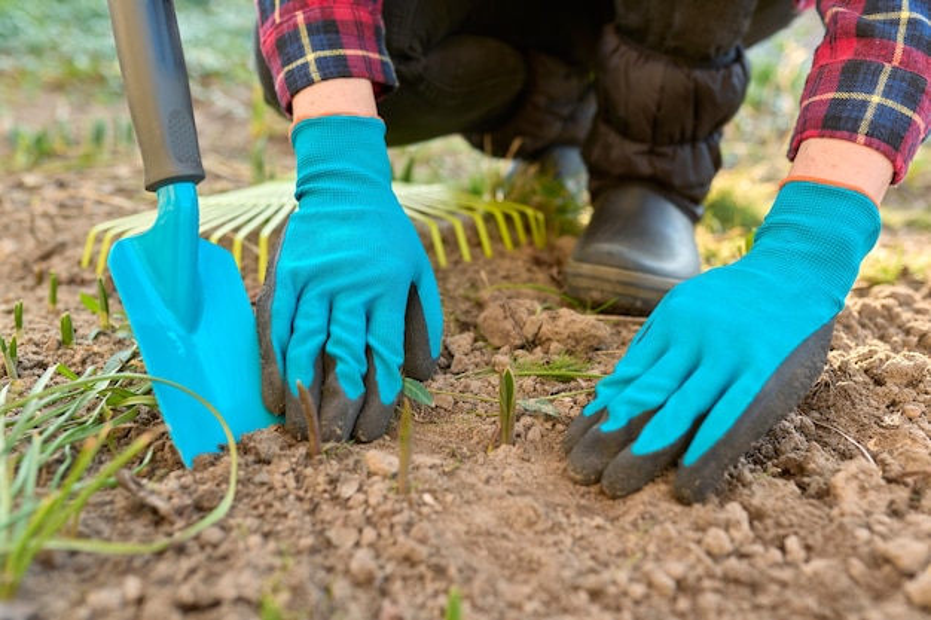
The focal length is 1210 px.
Prompt: what length is the green seedling sprout seen at column 405, row 448
In centimetres, please.
Response: 5.1

Prompt: width check, the dark rubber boot seen at column 632, row 250 vs 4.7 cm: is it wider
(yes/no)
Response: Yes

Prompt: Tell me the distance between the camera and the garden rake. In centimetres, please.
Response: 102.0

Prompt: Tell me the width of the green seedling sprout seen at column 405, row 448 in the real world. In centimetres, please.
Response: 0.6

Prompt: Test: the blue gardening glove seen at column 345, row 289 width greater than 6.5 cm? (yes/no)
Response: Yes

Prompt: Which is nearer to the camera, would you say: the dark rubber boot seen at column 632, row 250 or the green seedling sprout seen at column 405, row 448?
Response: green seedling sprout

